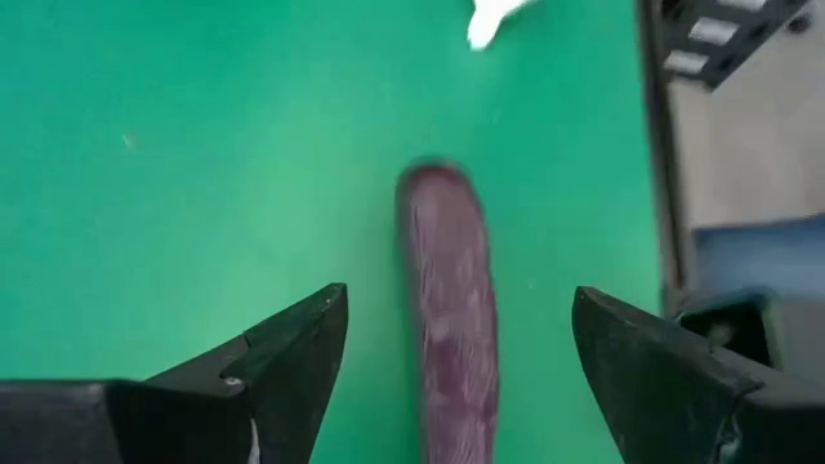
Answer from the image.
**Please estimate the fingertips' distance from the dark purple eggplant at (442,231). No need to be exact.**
6 centimetres

